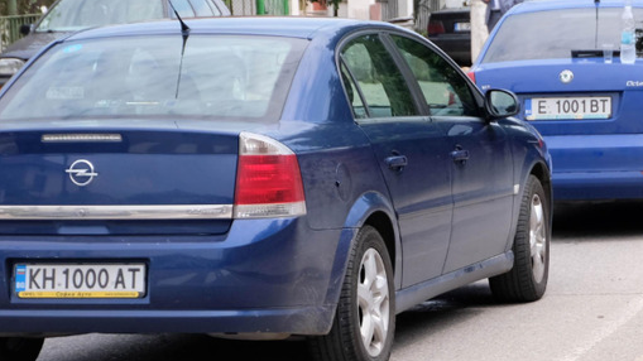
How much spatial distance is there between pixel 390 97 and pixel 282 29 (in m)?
0.63

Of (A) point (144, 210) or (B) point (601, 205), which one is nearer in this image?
(A) point (144, 210)

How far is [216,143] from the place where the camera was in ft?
20.5

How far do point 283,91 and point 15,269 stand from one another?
1266 millimetres

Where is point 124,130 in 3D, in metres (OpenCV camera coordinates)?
(-0.75, -0.19, 6.29)

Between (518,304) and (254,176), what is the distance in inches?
119

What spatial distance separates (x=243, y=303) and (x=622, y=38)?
18.0 ft

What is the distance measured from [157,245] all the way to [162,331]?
330mm

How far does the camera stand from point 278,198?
6226 millimetres

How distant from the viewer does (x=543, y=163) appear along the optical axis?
29.5 ft

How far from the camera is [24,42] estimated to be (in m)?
20.4

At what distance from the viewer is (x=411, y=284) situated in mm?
7288

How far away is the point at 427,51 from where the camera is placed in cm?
819

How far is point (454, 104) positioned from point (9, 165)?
252cm

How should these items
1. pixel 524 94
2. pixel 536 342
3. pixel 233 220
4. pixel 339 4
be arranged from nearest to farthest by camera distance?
pixel 233 220 → pixel 536 342 → pixel 524 94 → pixel 339 4

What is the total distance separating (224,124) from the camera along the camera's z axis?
6.39 meters

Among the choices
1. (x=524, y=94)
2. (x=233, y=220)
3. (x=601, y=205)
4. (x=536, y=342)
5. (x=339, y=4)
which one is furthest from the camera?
(x=339, y=4)

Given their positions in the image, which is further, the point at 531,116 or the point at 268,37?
the point at 531,116

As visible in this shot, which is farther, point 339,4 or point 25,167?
point 339,4

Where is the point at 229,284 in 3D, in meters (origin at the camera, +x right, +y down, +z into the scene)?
(-0.34, 0.39, 6.16)

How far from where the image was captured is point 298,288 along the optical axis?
6.28m

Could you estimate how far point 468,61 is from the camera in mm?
33859

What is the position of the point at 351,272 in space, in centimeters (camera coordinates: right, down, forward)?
(12, 37, 654)
